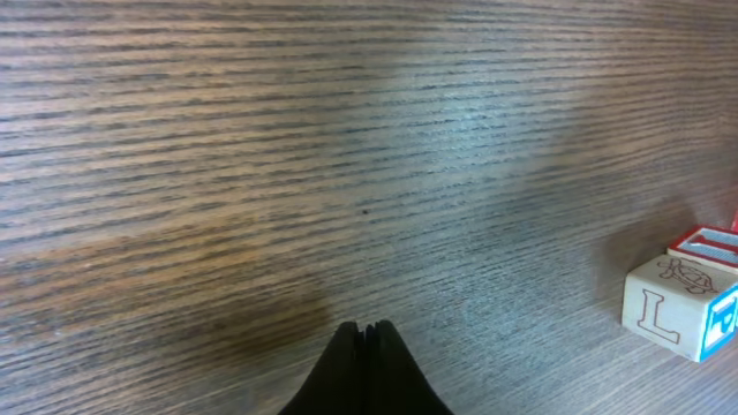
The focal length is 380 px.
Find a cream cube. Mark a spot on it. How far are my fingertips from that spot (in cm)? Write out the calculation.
Where the fingertips would meet: at (366, 340), depth: about 9.5 cm
Cream cube: at (680, 303), depth: about 15.0 cm
Ahead = object depth - fingertip depth = 15.0 - 9.5 = 5.5 cm
Right of the fingertips: about 12.7 cm
Down from the fingertips: about 0.5 cm
Total distance = sqrt(ahead^2 + right^2 + down^2) = sqrt(5.5^2 + 12.7^2 + 0.5^2) = 13.8 cm
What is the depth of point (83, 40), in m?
0.067
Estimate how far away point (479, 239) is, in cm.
12.2
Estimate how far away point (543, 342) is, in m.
0.152
